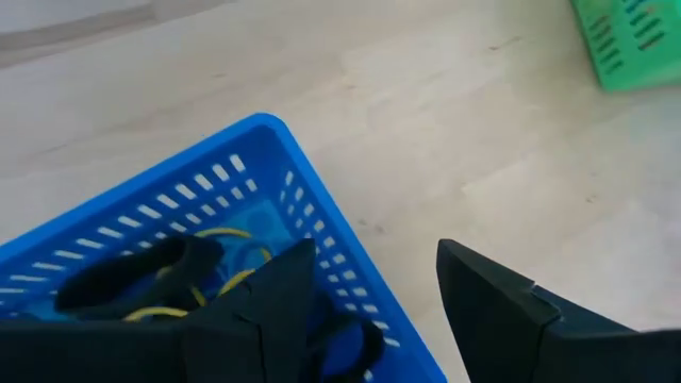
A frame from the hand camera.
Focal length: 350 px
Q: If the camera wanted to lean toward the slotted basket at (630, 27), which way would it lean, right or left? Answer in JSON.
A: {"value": "right"}
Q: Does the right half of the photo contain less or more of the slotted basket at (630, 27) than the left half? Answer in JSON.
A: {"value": "more"}
